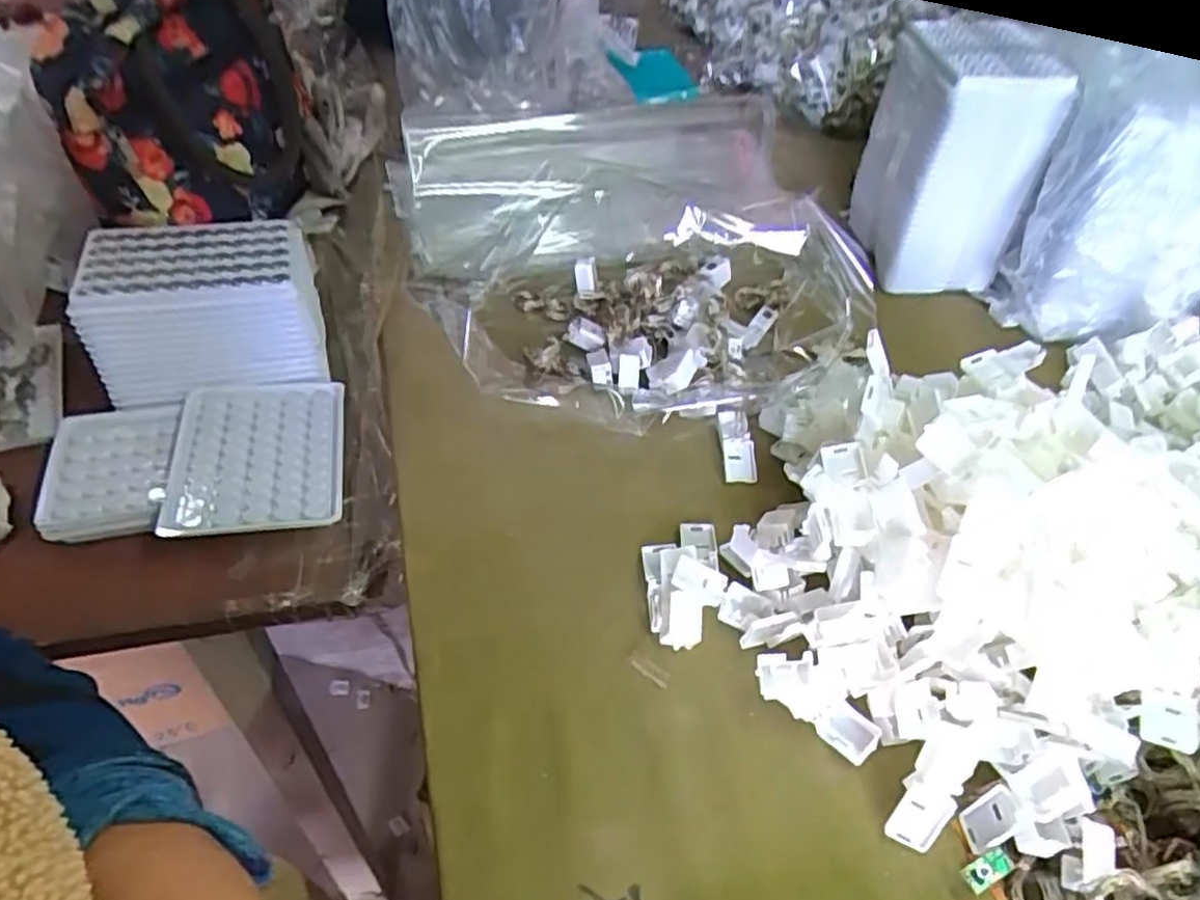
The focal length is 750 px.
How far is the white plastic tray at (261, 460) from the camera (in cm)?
45.9
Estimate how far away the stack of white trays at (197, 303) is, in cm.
49.0
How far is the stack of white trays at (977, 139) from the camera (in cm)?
60.1
